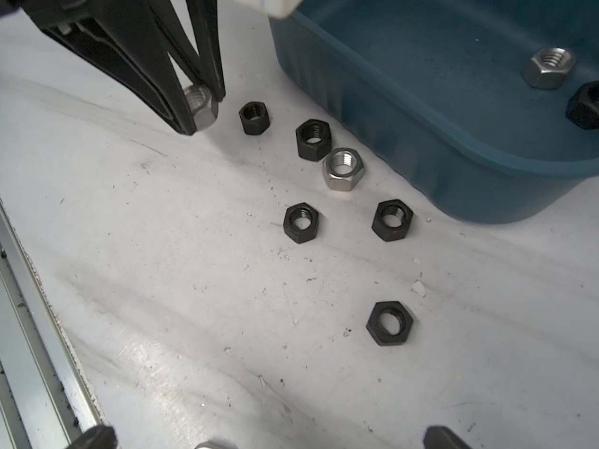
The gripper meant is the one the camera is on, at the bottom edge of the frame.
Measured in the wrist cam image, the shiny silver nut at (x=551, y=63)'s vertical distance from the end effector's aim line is 10.4 cm up.
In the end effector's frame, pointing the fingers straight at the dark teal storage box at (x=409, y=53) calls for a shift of 10.5 cm right and 11.3 cm up.
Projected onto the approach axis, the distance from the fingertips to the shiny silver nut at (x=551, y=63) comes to 18.2 cm.
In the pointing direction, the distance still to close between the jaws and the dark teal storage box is 22.6 cm.
